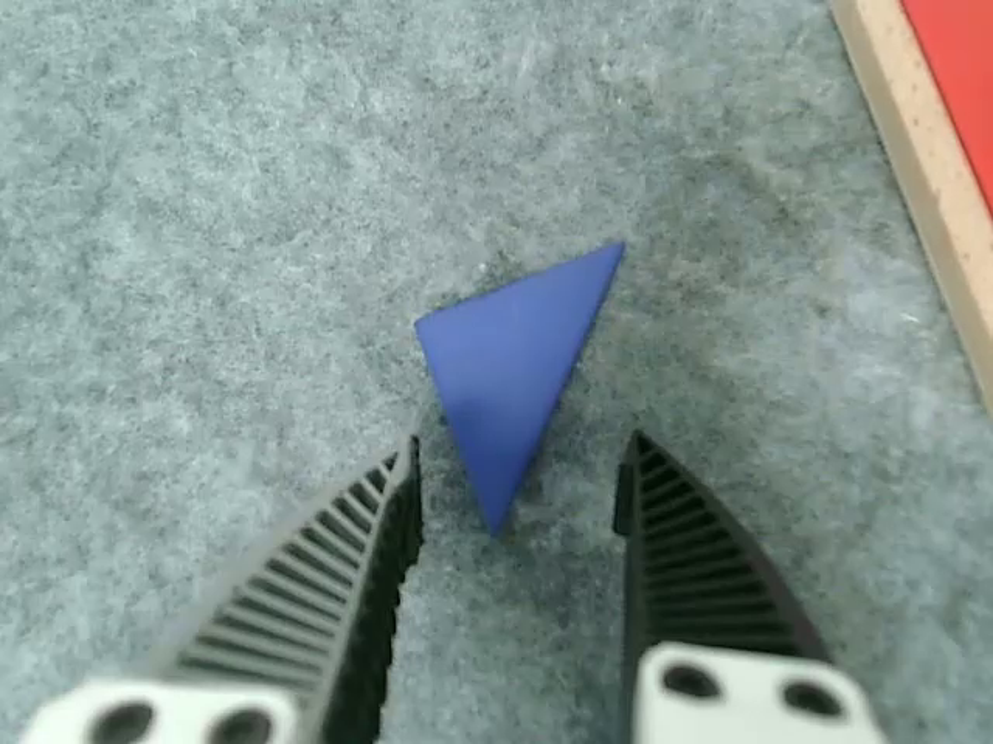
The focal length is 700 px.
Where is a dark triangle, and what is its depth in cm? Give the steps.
Pixel: (512, 365)
Opposite edges: (415, 324), (564, 390)
Size in pixels = sqrt((564 - 415)^2 + (390 - 324)^2) = 163 px
Actual size ≈ 3.0 cm
Distance = focal length * actual size / size in pixels = 700 * 3.0 / 163 = 12.9 cm
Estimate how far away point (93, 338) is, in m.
0.136
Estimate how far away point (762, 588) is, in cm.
9.2
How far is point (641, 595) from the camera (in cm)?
9.3
